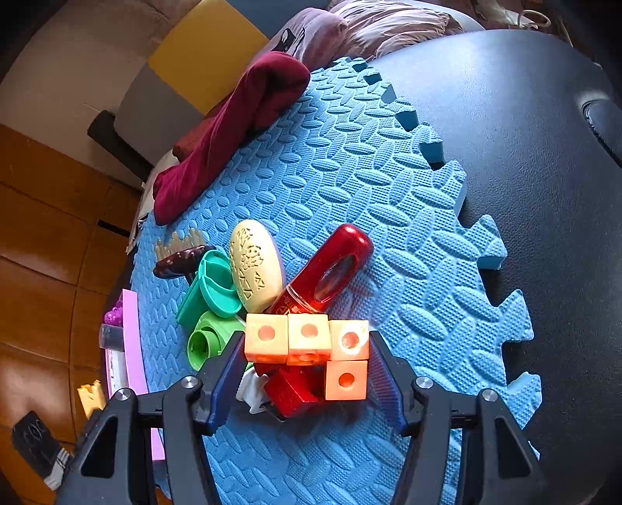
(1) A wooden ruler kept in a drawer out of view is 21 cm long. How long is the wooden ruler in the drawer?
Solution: 21 cm
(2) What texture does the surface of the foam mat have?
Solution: Raised oval bumps
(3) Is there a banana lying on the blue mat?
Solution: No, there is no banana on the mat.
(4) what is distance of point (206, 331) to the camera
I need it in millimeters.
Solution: Approximately 139 mm.
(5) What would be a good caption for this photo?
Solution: A gripper holds orange cubes above a blue foam mat with colorful objects on it.
